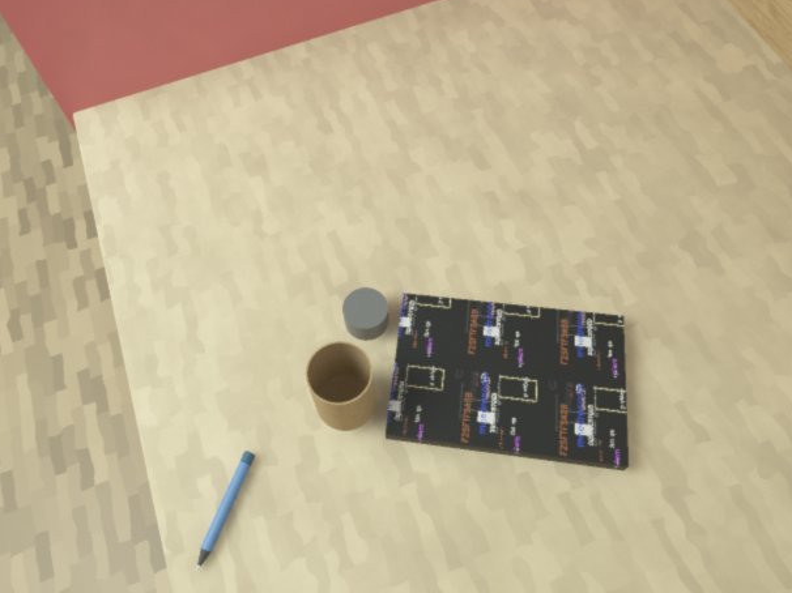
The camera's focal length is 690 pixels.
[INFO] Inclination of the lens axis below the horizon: 63 degrees
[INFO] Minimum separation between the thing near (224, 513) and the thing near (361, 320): 0.160 m
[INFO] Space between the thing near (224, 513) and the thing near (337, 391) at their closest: 0.074 m
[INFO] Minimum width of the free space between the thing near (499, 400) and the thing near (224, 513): 0.130 m
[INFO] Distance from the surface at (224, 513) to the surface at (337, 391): 0.162 m
